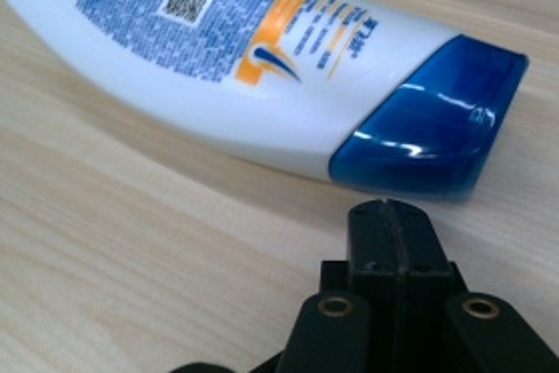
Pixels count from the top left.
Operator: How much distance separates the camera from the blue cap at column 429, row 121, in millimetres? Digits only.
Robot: 109
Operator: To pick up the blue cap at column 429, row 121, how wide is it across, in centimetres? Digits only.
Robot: 2.9
